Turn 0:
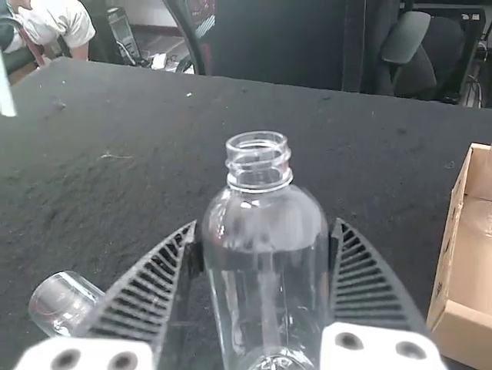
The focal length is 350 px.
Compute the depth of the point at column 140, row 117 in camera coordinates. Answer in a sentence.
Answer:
From the lens, the point at column 140, row 117 is about 20.1 inches away.
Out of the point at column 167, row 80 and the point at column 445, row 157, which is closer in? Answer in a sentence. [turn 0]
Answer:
Out of the point at column 167, row 80 and the point at column 445, row 157, closest to the camera is the point at column 445, row 157.
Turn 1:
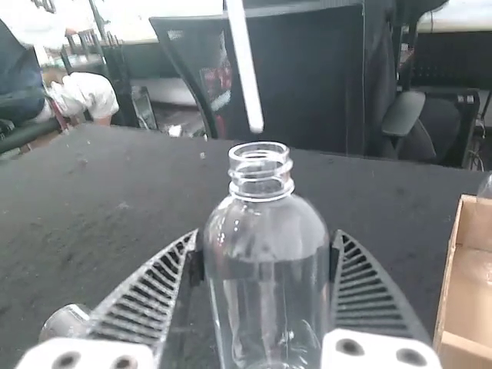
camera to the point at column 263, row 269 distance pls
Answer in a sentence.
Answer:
The depth of the point at column 263, row 269 is 4.5 inches.
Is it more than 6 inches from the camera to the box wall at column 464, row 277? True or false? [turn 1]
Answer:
True.
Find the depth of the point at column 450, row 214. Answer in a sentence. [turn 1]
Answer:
The photo places the point at column 450, row 214 at a depth of 13.5 inches.
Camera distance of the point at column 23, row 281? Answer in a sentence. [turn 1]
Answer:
Judging by eye, the point at column 23, row 281 is 14.3 inches from the camera.
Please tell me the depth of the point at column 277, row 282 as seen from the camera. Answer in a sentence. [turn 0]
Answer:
Along the camera's viewing axis, the point at column 277, row 282 is 4.7 inches out.
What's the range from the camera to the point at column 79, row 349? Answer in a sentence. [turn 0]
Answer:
The estimated depth of the point at column 79, row 349 from the camera is 3.0 inches.
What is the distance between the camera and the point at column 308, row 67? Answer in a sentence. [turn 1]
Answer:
The camera depth at the point at column 308, row 67 is 25.6 inches.
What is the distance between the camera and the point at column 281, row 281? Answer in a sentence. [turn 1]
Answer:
The range from the camera to the point at column 281, row 281 is 4.6 inches.
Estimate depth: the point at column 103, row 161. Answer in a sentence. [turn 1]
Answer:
The point at column 103, row 161 sits 22.3 inches from the camera.
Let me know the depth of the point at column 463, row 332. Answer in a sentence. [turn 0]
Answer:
The photo places the point at column 463, row 332 at a depth of 8.6 inches.
